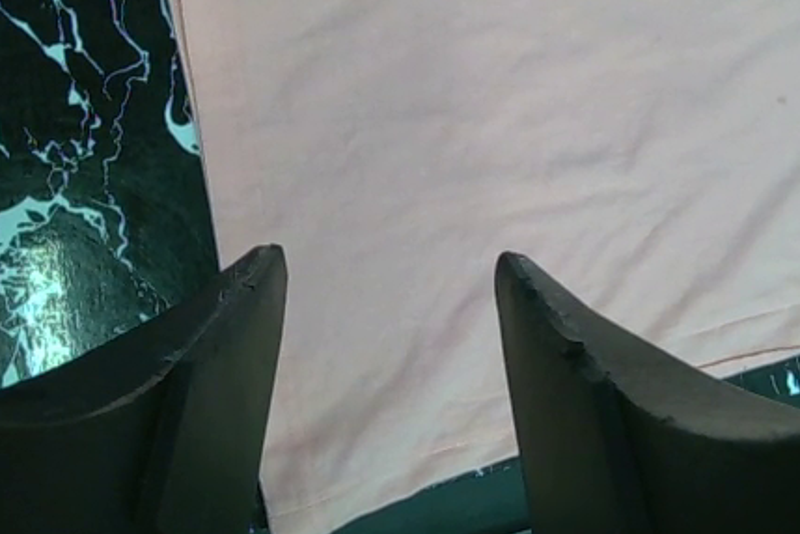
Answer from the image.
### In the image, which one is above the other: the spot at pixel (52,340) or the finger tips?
the finger tips

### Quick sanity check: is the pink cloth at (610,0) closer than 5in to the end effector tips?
no

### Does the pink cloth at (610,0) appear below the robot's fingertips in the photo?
no

